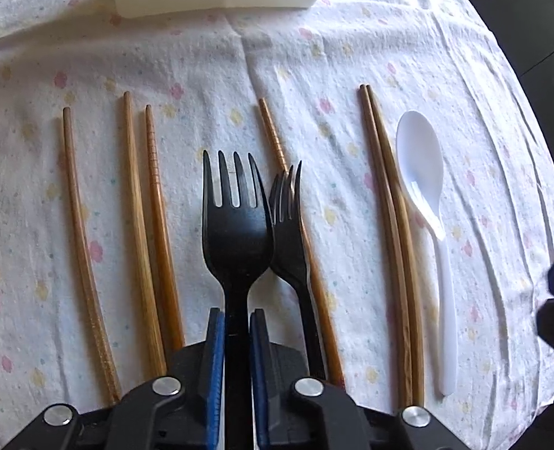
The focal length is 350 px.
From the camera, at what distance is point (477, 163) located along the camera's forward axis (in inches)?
8.43

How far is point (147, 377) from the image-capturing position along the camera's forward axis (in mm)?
134

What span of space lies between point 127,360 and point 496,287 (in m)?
0.225

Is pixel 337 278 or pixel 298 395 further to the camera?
pixel 337 278

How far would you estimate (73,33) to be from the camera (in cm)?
15.6

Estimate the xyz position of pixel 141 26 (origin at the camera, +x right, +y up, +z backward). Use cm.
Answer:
(-7.5, 11.8, -16.7)

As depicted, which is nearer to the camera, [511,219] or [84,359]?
[84,359]

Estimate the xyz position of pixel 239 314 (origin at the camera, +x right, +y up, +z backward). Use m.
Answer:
(-0.013, -0.031, -0.118)

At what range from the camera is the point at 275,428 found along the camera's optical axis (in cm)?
6.6

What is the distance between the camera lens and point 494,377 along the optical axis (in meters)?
0.185

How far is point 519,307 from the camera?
0.201m

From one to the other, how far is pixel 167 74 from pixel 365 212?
128mm

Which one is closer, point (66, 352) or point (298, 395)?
point (298, 395)

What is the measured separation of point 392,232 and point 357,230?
0.065ft

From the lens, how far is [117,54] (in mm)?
157

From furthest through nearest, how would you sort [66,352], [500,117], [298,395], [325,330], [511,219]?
[500,117], [511,219], [325,330], [66,352], [298,395]

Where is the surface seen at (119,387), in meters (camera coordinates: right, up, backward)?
(-0.068, -0.072, -0.129)

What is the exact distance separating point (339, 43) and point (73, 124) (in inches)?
6.38

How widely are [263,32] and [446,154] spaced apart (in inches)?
5.42

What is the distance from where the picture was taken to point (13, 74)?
0.141 metres

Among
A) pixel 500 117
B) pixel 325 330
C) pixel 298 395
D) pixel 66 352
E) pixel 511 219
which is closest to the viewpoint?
pixel 298 395

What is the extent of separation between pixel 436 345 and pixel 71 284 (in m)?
0.193

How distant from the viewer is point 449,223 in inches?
7.66
